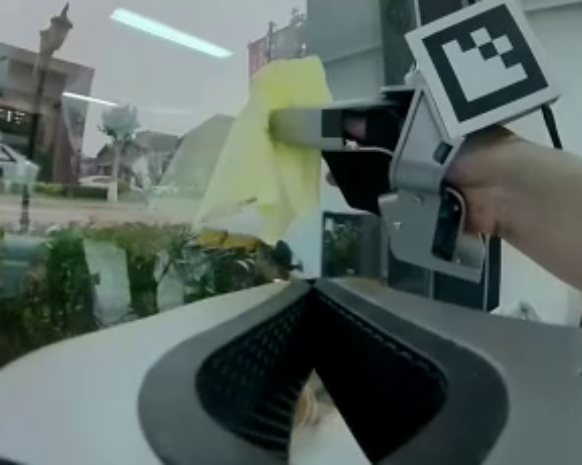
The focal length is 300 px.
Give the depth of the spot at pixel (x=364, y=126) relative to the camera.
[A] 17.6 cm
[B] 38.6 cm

A

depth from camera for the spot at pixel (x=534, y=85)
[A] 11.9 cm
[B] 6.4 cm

A

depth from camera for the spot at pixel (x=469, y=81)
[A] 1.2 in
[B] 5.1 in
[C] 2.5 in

B

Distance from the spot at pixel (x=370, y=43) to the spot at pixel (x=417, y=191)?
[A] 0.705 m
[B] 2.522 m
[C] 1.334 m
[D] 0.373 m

A

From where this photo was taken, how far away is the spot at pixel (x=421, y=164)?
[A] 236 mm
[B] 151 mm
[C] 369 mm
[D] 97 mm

B

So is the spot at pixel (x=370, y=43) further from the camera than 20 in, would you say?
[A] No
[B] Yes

B

